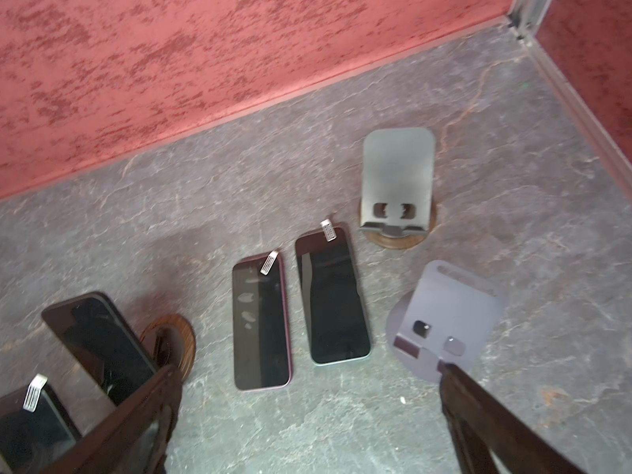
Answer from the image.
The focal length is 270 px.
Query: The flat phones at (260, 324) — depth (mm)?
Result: Roughly 329 mm from the viewpoint.
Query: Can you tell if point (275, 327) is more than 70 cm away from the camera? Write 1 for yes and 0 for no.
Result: 0
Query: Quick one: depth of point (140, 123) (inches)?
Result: It's 19.1 in away.
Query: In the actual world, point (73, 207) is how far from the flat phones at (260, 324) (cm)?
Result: ~46.5 cm
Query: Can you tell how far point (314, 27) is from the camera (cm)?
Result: 39.4 cm, roughly.
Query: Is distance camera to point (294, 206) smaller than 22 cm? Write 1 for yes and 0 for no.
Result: 0
